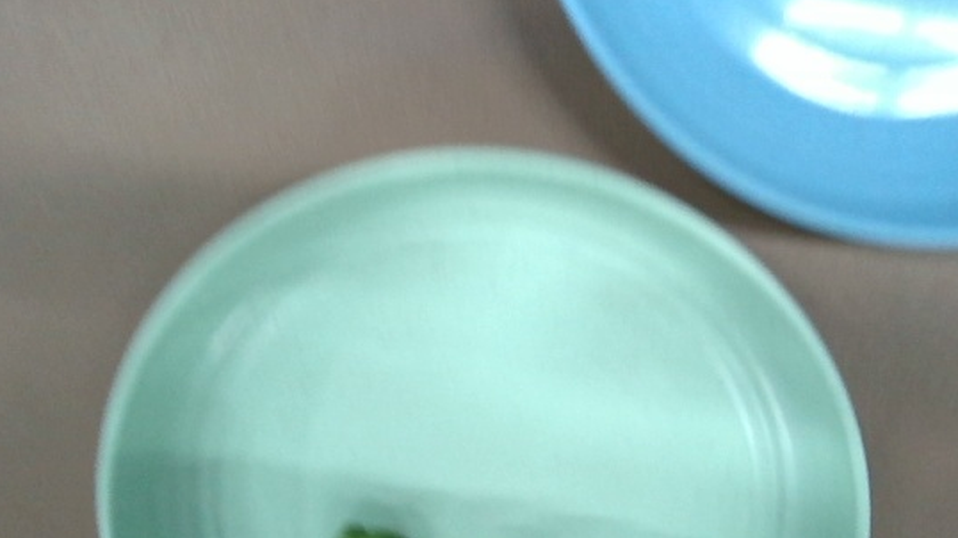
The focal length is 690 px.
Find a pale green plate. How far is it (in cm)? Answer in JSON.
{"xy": [474, 350], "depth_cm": 18.7}
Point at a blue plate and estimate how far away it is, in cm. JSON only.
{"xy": [860, 82], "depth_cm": 16.4}
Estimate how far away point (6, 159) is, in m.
0.18
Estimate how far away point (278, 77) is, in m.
0.18
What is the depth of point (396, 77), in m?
0.17
